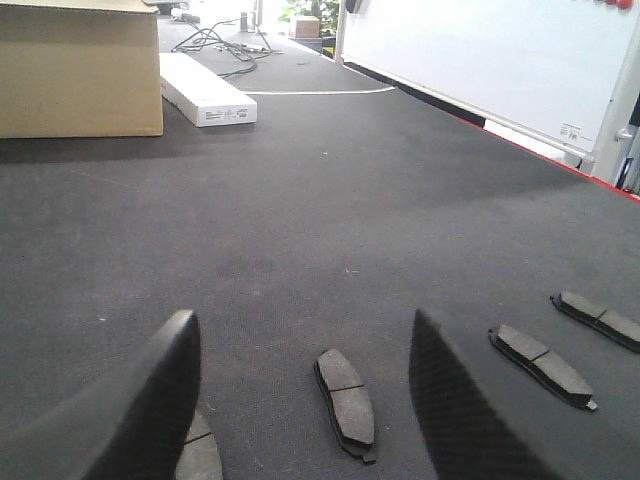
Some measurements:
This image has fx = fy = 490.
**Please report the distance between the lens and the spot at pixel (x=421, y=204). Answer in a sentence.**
From where the picture was taken, the spot at pixel (x=421, y=204) is about 79.3 cm away.

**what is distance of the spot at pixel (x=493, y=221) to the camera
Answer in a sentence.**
The depth at the spot at pixel (x=493, y=221) is 76.0 cm.

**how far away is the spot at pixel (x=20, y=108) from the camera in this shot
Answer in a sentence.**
The spot at pixel (x=20, y=108) has a depth from the camera of 87.0 cm.

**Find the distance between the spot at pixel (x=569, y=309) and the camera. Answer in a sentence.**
The spot at pixel (x=569, y=309) lies at roughly 55.5 cm from the camera.

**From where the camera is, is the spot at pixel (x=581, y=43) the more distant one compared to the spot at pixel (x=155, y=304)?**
Yes.

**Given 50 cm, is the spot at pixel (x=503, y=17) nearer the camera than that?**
No.

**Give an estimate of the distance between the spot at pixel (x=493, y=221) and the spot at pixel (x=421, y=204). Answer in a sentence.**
The vector from the spot at pixel (x=493, y=221) to the spot at pixel (x=421, y=204) has a length of 11.1 cm.

